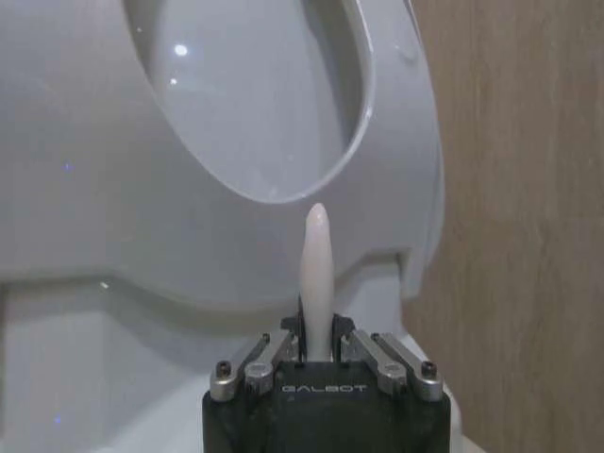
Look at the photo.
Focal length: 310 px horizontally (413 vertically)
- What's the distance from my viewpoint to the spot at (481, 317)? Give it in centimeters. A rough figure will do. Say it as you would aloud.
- Fifty-six centimetres.
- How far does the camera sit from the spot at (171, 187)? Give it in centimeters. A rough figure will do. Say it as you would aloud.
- Nineteen centimetres.
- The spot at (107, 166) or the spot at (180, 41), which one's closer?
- The spot at (107, 166).
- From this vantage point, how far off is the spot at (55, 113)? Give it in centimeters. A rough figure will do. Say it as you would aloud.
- Sixteen centimetres.
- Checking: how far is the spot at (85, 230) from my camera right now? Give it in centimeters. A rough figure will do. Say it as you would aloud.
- Seventeen centimetres.
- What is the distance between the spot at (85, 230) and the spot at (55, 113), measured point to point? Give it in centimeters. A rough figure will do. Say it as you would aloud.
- Five centimetres.
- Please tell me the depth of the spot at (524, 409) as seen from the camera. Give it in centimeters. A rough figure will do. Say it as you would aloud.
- Fifty centimetres.
